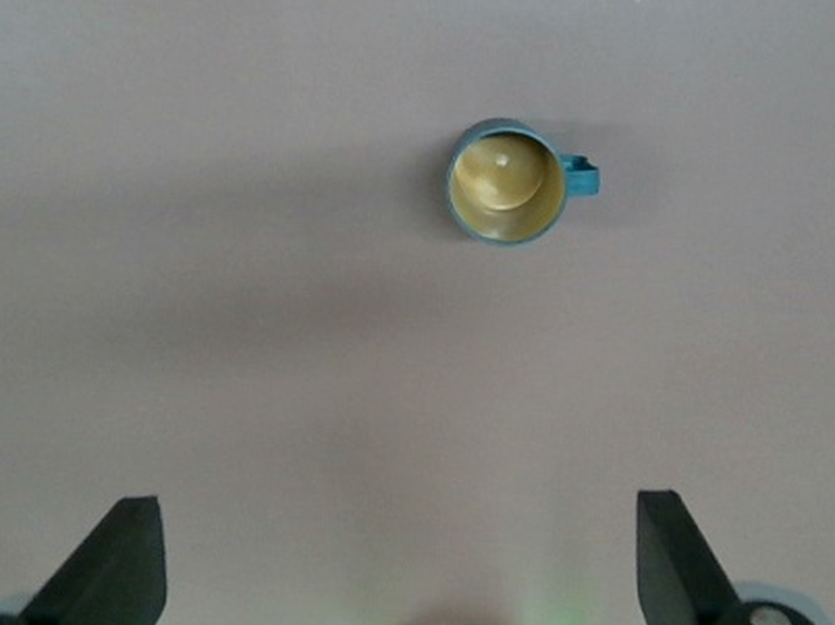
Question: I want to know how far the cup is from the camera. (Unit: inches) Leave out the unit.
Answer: 25.1

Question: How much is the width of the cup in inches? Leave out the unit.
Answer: 3.8

